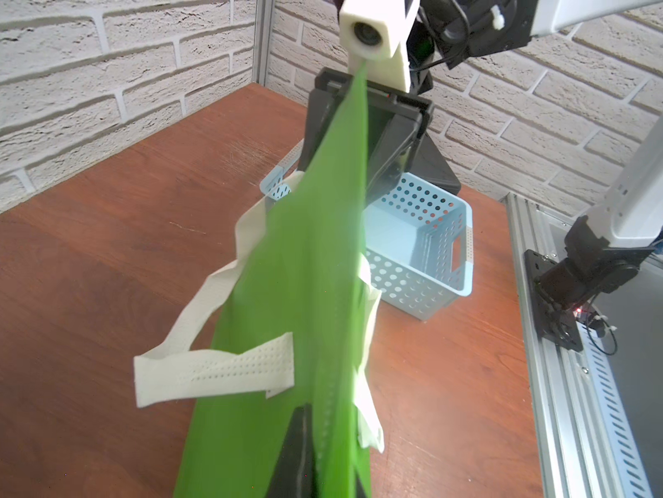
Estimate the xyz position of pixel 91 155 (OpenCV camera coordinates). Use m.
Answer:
(-0.389, -0.141, 0.432)

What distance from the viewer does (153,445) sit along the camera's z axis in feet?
0.768

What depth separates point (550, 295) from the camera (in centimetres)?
50.3

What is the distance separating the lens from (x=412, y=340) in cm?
38.4

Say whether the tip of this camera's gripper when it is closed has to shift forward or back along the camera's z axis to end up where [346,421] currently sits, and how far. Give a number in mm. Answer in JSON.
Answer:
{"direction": "back", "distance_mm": 26}

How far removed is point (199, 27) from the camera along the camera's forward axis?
1.751ft

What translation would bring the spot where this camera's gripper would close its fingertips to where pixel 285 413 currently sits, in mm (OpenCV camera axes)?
(-12, 6, 12)

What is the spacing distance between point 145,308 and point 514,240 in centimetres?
67.6

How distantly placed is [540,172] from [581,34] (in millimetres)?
253

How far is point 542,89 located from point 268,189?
625mm

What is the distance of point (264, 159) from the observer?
21.53 inches

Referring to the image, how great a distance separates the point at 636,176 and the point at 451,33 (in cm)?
32.0

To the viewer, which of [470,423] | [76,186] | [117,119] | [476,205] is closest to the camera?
[470,423]

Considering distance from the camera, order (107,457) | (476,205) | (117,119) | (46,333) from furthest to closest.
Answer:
(476,205)
(117,119)
(46,333)
(107,457)

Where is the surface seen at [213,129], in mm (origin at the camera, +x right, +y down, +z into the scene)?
(-244, -228, 564)

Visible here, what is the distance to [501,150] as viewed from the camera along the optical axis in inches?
27.83

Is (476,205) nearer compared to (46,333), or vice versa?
(46,333)

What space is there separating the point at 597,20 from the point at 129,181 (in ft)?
2.776

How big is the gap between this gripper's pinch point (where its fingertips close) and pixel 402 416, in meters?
0.267

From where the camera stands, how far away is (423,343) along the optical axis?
38.5 cm

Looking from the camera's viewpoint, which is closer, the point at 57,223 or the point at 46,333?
the point at 46,333

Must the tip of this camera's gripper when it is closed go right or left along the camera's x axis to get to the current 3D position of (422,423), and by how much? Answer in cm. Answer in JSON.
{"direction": "right", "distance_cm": 10.7}

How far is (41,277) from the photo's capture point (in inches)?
11.59

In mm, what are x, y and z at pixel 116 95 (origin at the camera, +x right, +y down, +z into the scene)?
(-344, -230, 432)

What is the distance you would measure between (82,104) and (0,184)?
0.477 ft

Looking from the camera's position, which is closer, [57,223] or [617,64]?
[57,223]

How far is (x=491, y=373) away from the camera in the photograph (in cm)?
38.9
